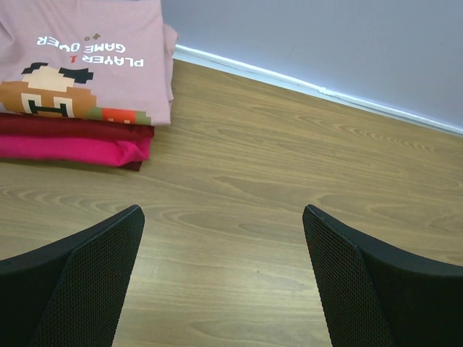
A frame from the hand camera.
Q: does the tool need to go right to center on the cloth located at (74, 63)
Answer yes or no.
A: no
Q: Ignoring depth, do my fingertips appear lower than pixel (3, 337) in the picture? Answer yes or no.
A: no
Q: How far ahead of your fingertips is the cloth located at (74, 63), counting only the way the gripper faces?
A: 26.9 centimetres
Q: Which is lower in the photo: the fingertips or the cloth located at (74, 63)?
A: the fingertips
